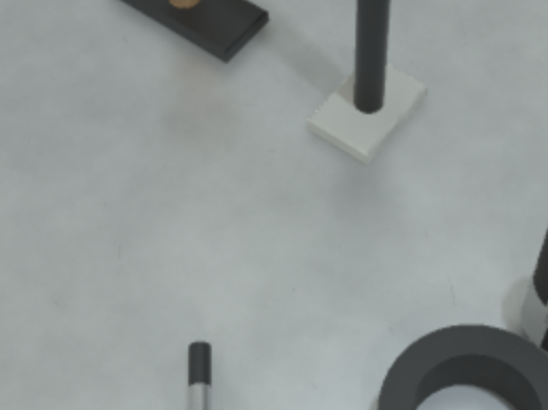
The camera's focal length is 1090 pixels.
Pixel column 149, row 246 appears at a camera distance of 75.0 cm.
The depth of the battery at column 199, row 383 is 68.2 cm.
Pixel column 212, row 20 appears at a camera distance of 83.5 cm.
From the viewpoint of this photo, pixel column 510, row 343 is 64.9 cm away.
The estimated depth of pixel column 352, row 87 from the camera is 79.5 cm.
